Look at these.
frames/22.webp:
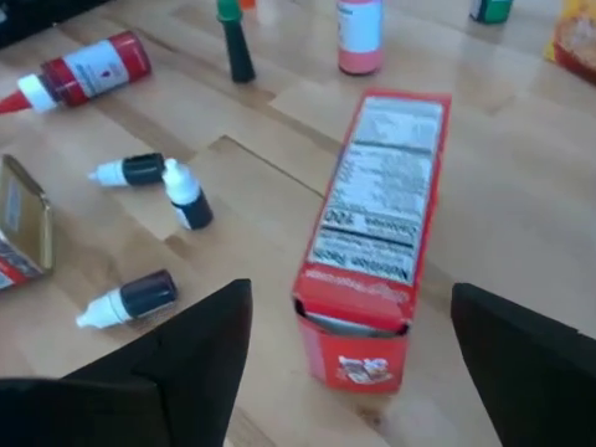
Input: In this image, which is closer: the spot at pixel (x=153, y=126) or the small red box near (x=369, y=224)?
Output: the small red box near (x=369, y=224)
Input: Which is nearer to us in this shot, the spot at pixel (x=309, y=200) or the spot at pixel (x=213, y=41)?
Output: the spot at pixel (x=309, y=200)
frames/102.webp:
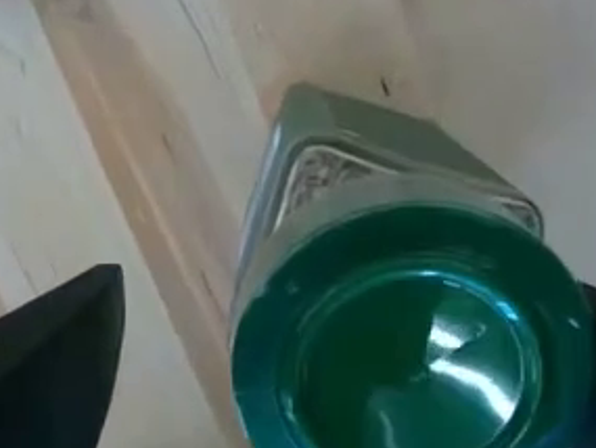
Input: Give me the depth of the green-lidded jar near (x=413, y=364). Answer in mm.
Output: 80 mm
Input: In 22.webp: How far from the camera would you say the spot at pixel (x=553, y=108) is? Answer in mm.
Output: 282 mm
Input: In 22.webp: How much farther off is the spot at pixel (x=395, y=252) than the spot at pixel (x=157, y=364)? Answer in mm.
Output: 74 mm
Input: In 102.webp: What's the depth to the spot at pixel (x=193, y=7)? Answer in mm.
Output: 173 mm
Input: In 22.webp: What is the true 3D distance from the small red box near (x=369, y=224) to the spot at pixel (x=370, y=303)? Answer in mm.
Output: 32 mm
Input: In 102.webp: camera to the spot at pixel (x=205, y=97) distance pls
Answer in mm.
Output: 180 mm
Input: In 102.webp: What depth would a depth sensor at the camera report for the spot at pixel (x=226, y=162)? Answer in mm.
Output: 186 mm
